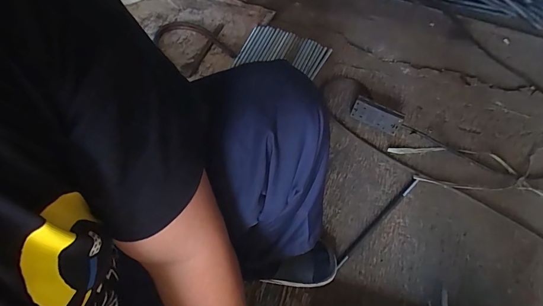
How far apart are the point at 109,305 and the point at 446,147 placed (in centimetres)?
86.6

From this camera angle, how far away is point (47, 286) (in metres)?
0.164

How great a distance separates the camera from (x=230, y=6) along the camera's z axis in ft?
3.939

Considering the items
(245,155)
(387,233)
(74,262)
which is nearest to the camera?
(74,262)

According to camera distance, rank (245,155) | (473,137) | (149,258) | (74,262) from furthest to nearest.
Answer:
(473,137) > (245,155) > (149,258) > (74,262)

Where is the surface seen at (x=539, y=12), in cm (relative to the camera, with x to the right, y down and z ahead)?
(89.5, -46.8, 110.2)

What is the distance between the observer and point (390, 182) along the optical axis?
82.4 centimetres

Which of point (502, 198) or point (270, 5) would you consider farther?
point (270, 5)

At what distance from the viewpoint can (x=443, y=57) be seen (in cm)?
103.4

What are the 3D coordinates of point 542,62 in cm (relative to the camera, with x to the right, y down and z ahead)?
(91.2, -30.5, 111.2)

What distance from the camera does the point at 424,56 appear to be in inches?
41.32

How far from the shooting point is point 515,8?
1.125 metres

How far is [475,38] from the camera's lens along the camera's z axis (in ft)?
3.724

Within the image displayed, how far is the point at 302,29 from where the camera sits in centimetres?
110.7

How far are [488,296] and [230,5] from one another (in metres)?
1.153

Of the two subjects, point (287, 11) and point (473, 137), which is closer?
point (473, 137)

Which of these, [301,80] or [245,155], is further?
[301,80]

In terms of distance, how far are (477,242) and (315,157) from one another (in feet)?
2.003

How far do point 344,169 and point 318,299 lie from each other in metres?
0.320

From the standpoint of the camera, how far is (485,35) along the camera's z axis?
1.144m

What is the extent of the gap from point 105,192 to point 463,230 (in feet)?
2.635

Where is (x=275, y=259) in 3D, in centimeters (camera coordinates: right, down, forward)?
(0.7, 19.0, 58.9)

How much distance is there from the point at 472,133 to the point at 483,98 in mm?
146
